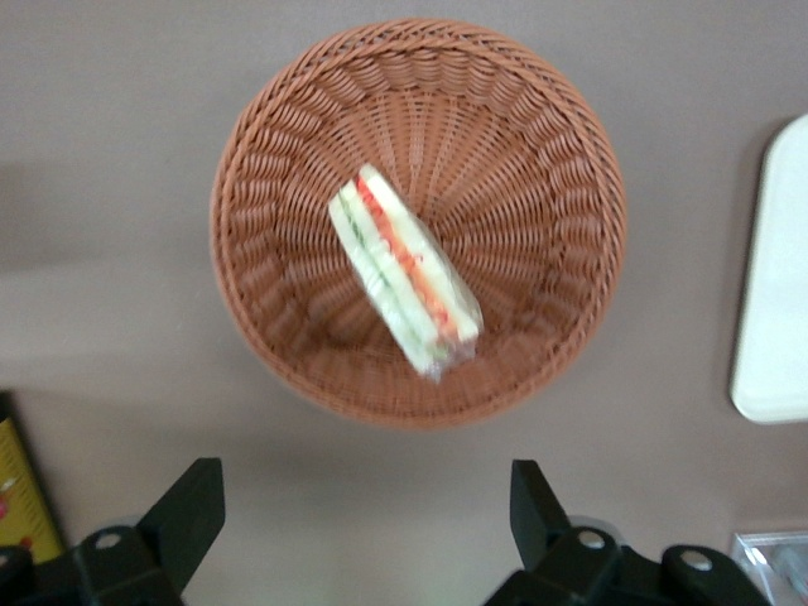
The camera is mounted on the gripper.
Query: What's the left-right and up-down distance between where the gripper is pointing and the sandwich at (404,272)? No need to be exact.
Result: 0 inches to the right and 2 inches up
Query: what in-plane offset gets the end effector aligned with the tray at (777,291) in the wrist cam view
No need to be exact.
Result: 13 inches to the right and 1 inch up
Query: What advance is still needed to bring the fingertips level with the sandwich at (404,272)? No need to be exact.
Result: 6 inches
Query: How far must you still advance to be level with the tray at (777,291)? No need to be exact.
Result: 10 inches
